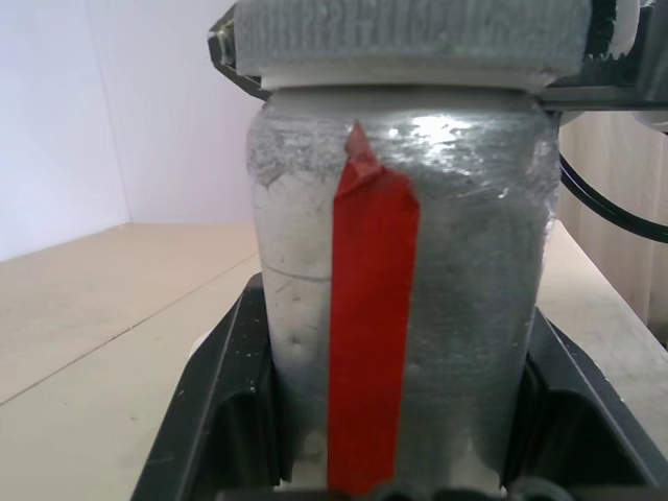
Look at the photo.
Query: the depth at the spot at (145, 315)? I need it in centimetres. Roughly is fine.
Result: From where the picture was taken, the spot at (145, 315) is about 38 cm away.
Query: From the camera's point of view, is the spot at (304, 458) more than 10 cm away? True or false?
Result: False.
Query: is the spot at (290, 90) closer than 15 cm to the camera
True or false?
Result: True.
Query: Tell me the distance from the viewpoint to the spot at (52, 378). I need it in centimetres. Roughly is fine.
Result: The spot at (52, 378) sits 29 cm from the camera.
